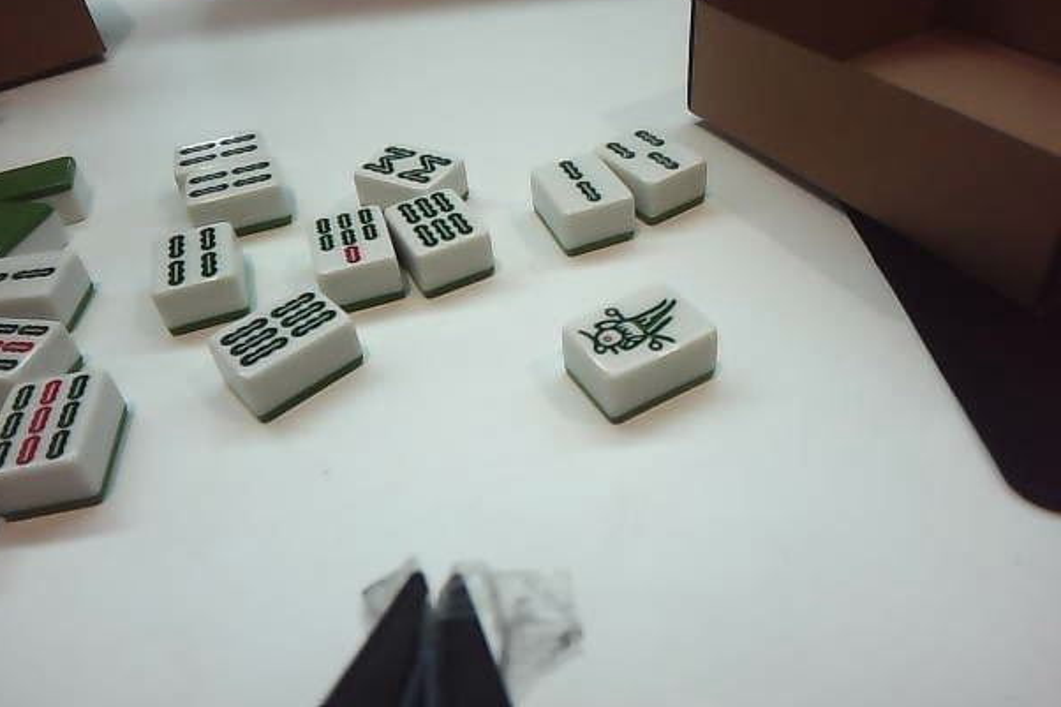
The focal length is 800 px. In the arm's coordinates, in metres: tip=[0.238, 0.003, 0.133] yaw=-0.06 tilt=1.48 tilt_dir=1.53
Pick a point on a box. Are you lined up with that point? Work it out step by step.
Box: at (933, 117)
Where the gripper would land if lowered vertically: below the image
Error right in the image ≈ 0.149 m
Error up in the image ≈ 0.211 m
Image right, in the arm's axes = (cos(yaw), sin(yaw)) = (cos(-0.06), sin(-0.06)) = (0.998, -0.060)
Image up, in the arm's axes = (-sin(yaw), cos(yaw)) = (0.060, 0.998)
Move = error right × image right + error up × image up = 0.149 × (0.998, -0.060) + 0.211 × (0.060, 0.998) = (0.161, 0.202) m
Goal = tip + move = (0.238, 0.003) + (0.161, 0.202) = (0.399, 0.205) m
Distance to move = √(0.161² + 0.202²) = 0.258 m
Lined up (within 0.02 m)? 0.258 ≥ 0.02, so no
